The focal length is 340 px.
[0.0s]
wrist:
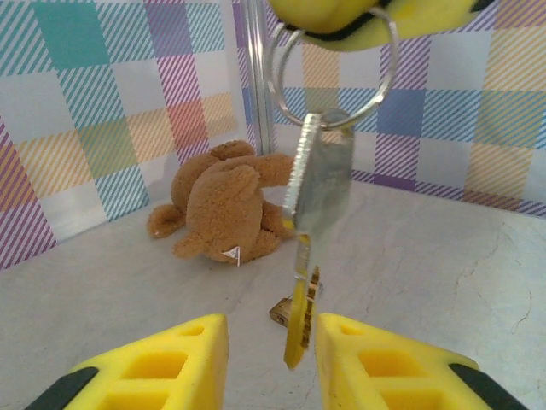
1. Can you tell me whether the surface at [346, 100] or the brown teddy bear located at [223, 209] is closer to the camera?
Comparing the surface at [346, 100] with the brown teddy bear located at [223, 209], the nearer to the camera is the brown teddy bear located at [223, 209].
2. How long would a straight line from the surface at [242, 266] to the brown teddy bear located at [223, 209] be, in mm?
Between the surface at [242, 266] and the brown teddy bear located at [223, 209], the distance is 88 mm.
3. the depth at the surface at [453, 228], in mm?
The surface at [453, 228] has a depth from the camera of 478 mm.
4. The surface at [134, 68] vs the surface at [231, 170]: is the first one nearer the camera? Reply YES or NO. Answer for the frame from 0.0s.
NO.
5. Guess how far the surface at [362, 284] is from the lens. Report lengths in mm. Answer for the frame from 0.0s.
Along the camera's viewing axis, the surface at [362, 284] is 389 mm out.
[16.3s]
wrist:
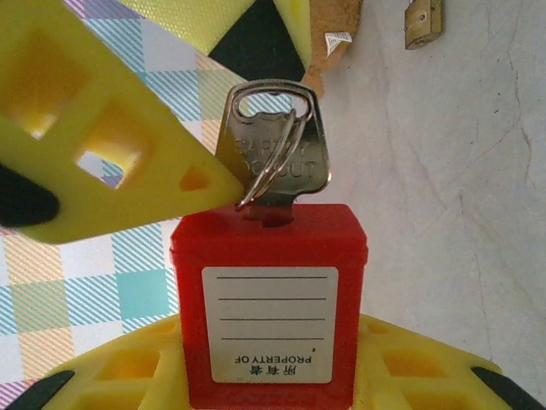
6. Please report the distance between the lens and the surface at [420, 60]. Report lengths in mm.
The range from the camera to the surface at [420, 60] is 236 mm.
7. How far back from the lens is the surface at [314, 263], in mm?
The estimated depth of the surface at [314, 263] from the camera is 63 mm.
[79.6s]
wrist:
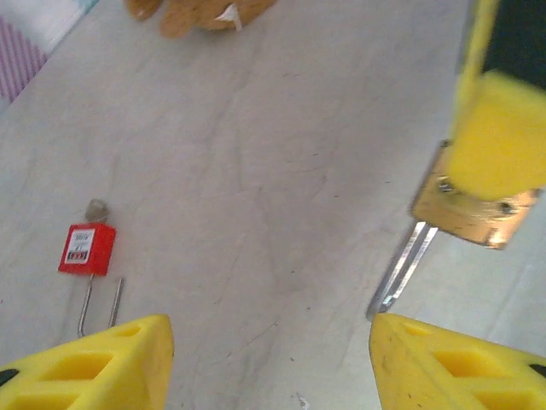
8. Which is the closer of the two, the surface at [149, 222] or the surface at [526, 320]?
Of the surface at [526, 320] and the surface at [149, 222], the one nearer the lens is the surface at [526, 320].
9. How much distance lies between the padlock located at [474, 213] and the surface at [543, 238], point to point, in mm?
The distance separating the padlock located at [474, 213] and the surface at [543, 238] is roughly 151 mm.
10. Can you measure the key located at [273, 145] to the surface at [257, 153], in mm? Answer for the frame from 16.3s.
From the key located at [273, 145] to the surface at [257, 153] it is 4 mm.
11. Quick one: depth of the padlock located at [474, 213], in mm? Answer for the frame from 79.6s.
From where the picture was taken, the padlock located at [474, 213] is about 101 mm away.
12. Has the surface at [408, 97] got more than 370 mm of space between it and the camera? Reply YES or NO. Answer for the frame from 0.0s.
YES.
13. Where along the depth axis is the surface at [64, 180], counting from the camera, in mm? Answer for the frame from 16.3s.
The distance between the lens and the surface at [64, 180] is 40 mm.
